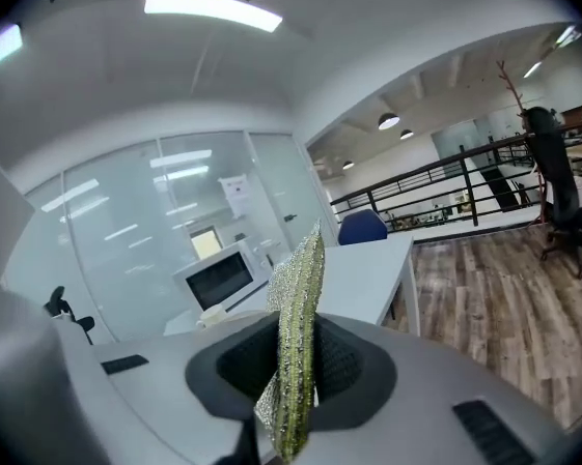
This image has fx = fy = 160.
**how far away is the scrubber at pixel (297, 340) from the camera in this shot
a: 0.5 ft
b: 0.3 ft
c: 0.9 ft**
b

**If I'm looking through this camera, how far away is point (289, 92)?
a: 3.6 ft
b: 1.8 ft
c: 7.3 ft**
c

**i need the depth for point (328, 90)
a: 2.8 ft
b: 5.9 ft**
b

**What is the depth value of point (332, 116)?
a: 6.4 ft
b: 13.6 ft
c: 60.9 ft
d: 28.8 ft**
a

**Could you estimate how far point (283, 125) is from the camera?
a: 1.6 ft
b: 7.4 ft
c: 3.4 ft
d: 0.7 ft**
b

